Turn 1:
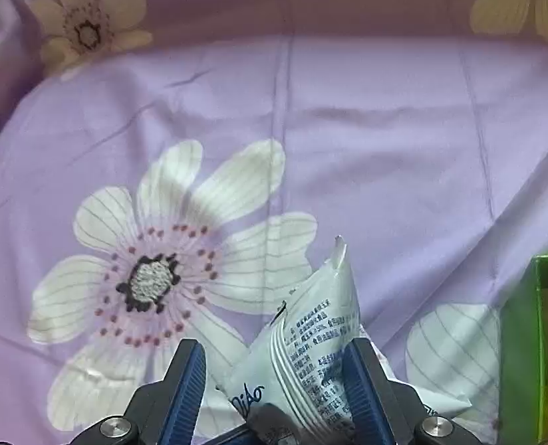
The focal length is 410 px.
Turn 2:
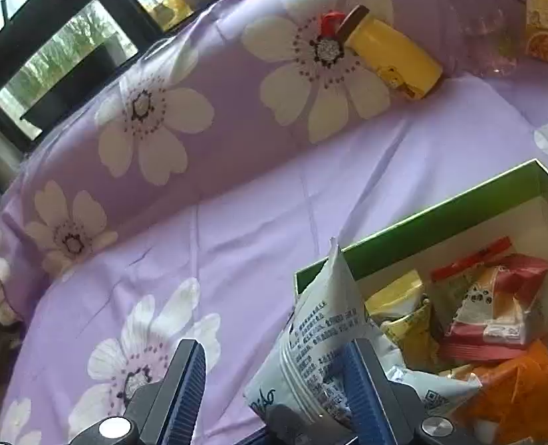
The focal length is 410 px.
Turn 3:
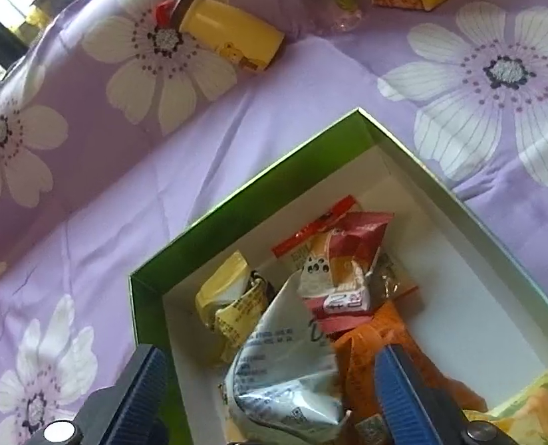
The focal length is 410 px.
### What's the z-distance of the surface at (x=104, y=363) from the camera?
~35.1 cm

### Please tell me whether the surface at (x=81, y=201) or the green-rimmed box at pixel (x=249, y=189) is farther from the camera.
the surface at (x=81, y=201)

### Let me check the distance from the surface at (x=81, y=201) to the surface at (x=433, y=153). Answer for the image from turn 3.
~47.7 cm

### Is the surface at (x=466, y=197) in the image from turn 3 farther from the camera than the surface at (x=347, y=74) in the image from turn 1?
no

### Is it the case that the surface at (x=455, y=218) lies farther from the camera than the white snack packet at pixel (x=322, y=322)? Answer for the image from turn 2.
yes

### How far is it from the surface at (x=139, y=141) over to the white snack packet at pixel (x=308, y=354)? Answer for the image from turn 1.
~30.5 cm

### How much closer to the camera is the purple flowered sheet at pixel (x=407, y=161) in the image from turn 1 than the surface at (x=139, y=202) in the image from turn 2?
39.5 cm

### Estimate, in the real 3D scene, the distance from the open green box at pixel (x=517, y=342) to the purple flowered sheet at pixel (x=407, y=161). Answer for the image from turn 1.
~15.5 cm

